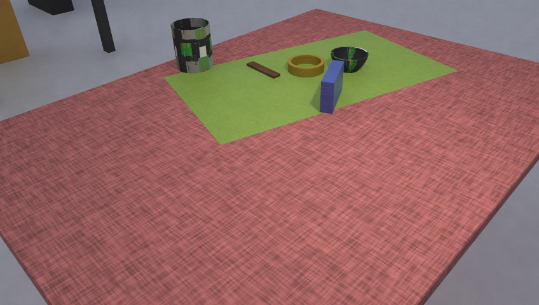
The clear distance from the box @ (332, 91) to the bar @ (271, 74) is 5 inches.
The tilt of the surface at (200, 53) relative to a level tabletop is 90°.
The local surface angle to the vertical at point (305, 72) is 1°.
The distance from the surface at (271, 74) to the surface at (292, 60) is 3 inches.
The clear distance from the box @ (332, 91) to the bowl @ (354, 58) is 3 inches.
